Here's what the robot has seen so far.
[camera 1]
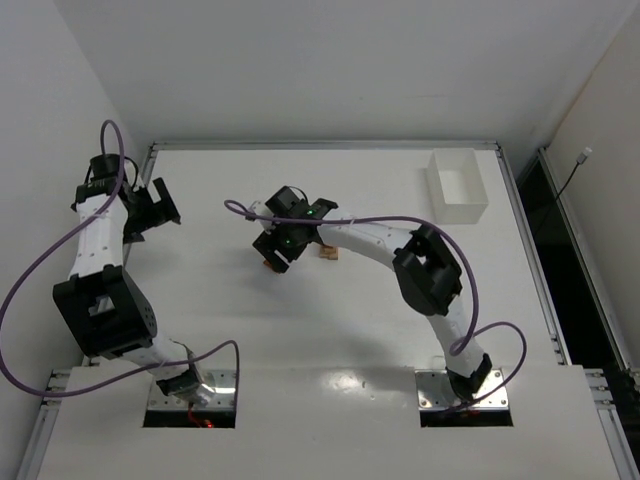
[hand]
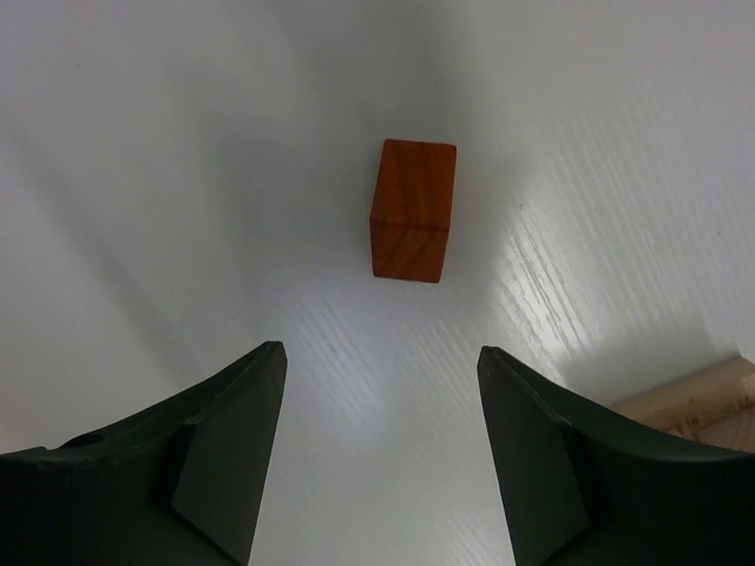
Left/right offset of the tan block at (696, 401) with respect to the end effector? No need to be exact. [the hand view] right 134 mm
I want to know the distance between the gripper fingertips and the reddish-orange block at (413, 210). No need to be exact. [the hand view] 57 mm
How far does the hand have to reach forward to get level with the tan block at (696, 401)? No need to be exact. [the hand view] 8 mm
